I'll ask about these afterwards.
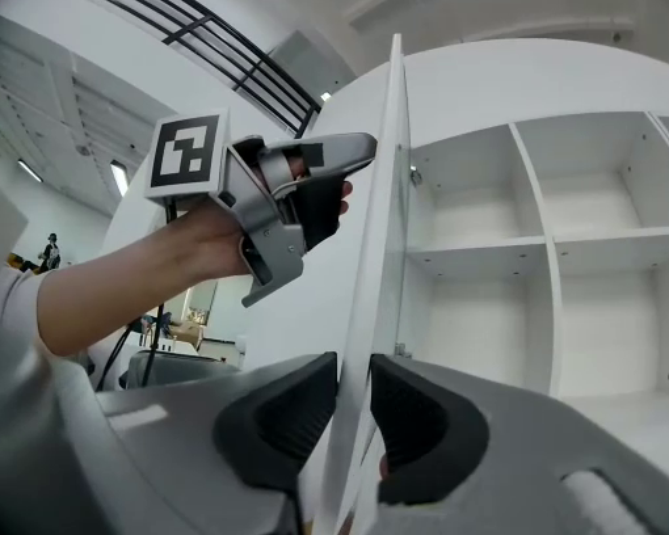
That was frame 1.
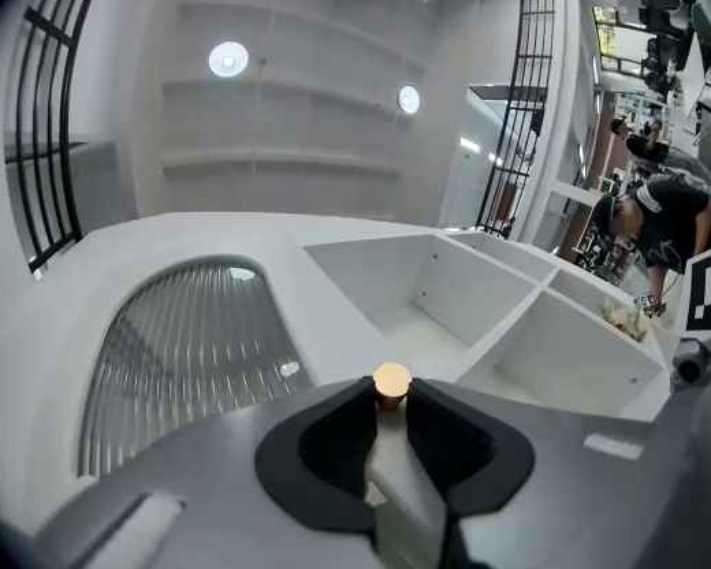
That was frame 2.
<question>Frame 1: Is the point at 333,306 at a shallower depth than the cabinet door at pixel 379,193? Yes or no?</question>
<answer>no</answer>
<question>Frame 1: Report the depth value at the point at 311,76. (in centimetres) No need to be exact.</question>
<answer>~247 cm</answer>
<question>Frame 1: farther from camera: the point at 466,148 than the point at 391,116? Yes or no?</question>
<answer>yes</answer>
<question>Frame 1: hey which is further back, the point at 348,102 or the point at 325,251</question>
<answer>the point at 348,102</answer>
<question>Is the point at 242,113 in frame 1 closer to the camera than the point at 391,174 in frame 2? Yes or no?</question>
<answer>yes</answer>
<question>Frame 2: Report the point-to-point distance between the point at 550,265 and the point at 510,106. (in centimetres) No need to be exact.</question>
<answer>~461 cm</answer>
